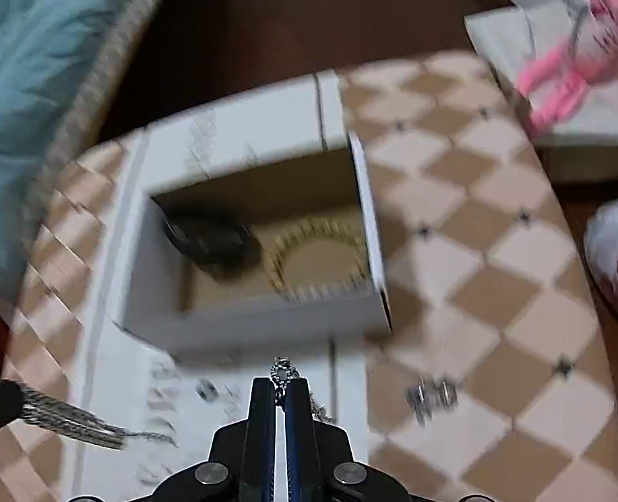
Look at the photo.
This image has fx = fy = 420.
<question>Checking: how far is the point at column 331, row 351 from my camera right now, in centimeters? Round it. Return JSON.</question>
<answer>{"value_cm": 29}</answer>
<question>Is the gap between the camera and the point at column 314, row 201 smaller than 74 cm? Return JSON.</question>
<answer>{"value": true}</answer>
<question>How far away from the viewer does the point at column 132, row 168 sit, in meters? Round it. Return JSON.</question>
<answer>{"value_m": 0.47}</answer>
